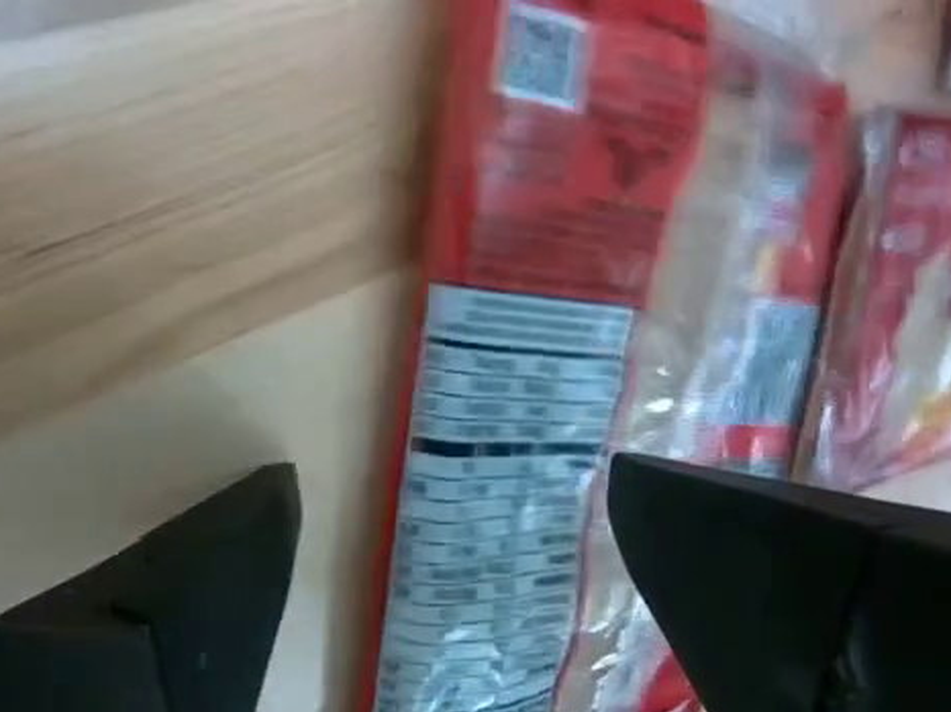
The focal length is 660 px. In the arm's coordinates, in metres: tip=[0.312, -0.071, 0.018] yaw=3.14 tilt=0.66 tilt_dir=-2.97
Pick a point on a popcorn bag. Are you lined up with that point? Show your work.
Popcorn bag: at (639, 170)
Where the gripper would land if it went straight down: (446, 490)
Offset right in the picture ≈ 0.032 m
Offset up in the picture ≈ 0.051 m
Picture right, in the arm's axes = (cos(yaw), sin(yaw)) = (cos(3.14), sin(3.14)) = (-1.000, 0.002)
Picture up, in the arm's axes = (-sin(yaw), cos(yaw)) = (-0.002, -1.000)
Move = offset right * picture right + offset up * picture up = 0.032 * (-1.000, 0.002) + 0.051 * (-0.002, -1.000) = (-0.032, -0.051) m
New position = tip + move = (0.312, -0.071) + (-0.032, -0.051) = (0.280, -0.122) m
Distance to move = sqrt((-0.032)^2 + (-0.051)^2) = 0.060 m
Lined up (within 0.02 m)? 0.060 >= 0.02, so no
